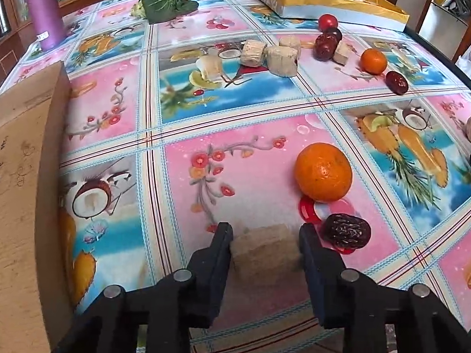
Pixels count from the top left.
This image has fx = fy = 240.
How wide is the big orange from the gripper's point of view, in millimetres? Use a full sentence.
The span of the big orange from edge to edge is 33 millimeters.

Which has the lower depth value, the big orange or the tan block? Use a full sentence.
In the depth comparison of the big orange and the tan block, the closer one is the tan block.

